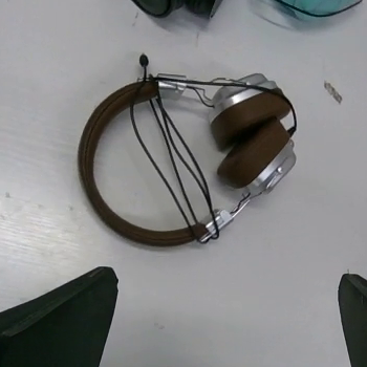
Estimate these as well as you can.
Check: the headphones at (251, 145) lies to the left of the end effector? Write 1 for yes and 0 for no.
0
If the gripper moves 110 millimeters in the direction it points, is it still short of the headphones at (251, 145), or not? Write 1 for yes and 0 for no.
1
